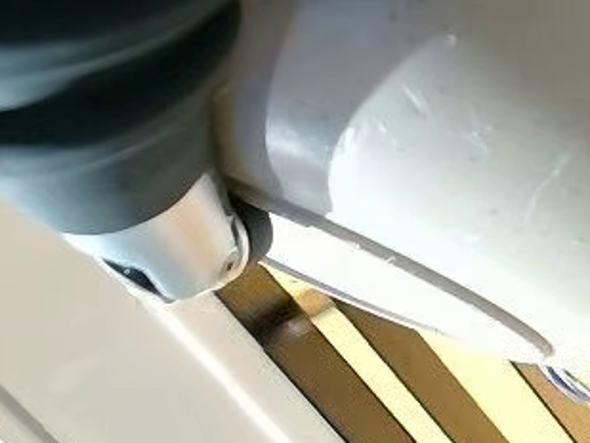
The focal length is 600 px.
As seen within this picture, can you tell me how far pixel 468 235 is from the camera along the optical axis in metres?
0.085

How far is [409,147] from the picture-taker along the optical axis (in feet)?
0.259

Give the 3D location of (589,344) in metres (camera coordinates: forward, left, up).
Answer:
(0.095, -0.047, -0.020)

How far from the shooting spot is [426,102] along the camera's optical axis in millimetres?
76

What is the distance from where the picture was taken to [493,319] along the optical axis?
9.6 cm

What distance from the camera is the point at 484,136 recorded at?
0.251ft

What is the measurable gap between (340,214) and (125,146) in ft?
0.107

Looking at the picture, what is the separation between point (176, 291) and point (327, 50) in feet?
0.157

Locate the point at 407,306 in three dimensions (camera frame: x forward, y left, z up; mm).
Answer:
(105, -20, -15)

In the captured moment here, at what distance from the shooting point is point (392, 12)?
74 millimetres

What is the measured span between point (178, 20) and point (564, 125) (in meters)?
0.049

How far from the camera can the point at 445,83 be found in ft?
0.246

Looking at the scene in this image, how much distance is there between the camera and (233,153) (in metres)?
0.086

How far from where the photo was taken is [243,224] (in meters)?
0.098

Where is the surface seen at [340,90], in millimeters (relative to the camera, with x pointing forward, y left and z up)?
(78, -6, 17)

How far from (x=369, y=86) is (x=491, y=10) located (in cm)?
1.7
